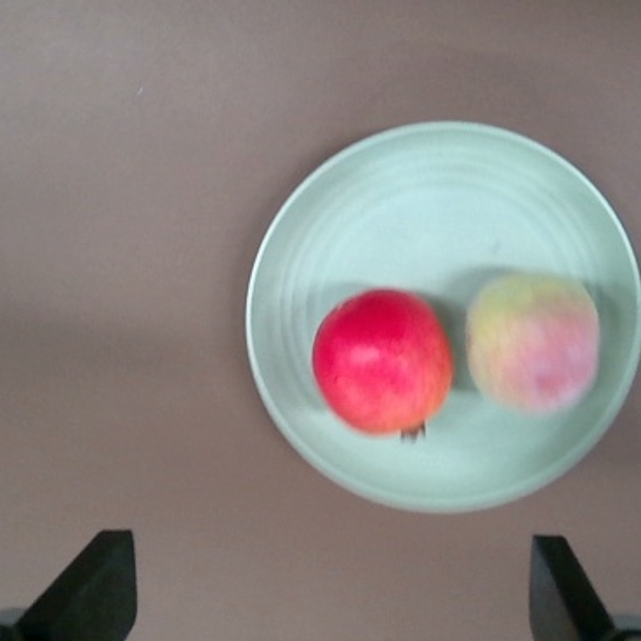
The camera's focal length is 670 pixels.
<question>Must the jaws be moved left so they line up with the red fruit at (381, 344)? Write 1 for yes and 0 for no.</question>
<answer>0</answer>
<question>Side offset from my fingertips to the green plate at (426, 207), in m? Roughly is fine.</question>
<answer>0.04 to the right</answer>
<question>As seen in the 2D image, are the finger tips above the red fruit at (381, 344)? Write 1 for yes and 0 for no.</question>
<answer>0</answer>
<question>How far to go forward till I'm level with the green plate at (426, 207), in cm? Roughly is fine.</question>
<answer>23</answer>
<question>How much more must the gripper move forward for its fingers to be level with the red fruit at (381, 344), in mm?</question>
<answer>171</answer>
